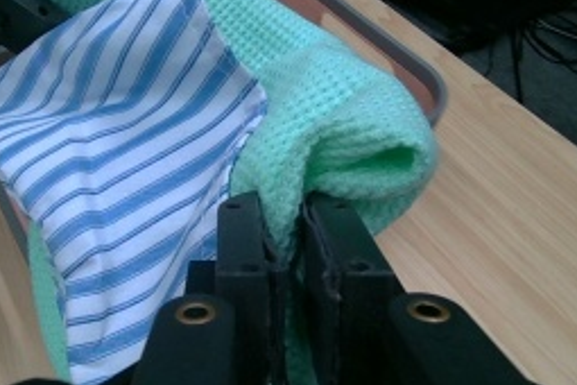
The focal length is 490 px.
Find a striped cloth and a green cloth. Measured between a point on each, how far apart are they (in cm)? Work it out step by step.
Striped cloth: at (107, 125), depth ≈ 15.4 cm
Green cloth: at (340, 143), depth ≈ 10.5 cm
Gap across the image ≈ 6.4 cm
Depth gap = 15.4 - 10.5 = 4.9 cm
Distance = √(gap across the image² + depth gap²) = √(6.4² + 4.9²) = 8.1 cm
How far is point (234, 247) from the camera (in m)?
0.083
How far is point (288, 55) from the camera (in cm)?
13.5
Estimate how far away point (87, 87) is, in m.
0.154
